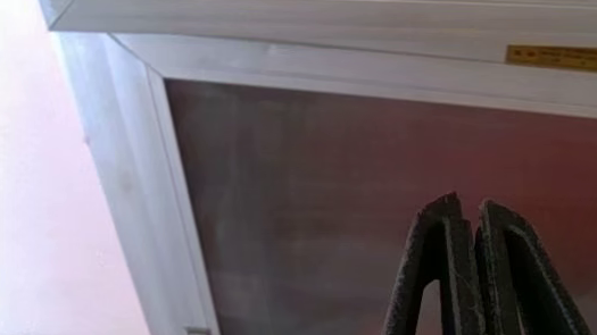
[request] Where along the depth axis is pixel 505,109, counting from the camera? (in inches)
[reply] about 18.7 in
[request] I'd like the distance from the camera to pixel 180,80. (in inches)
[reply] about 20.7 in
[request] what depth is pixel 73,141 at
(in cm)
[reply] about 90.3 cm
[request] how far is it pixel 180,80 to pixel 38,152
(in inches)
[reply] about 18.1 in
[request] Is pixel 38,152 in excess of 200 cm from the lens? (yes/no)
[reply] no
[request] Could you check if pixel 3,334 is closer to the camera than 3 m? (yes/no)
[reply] yes
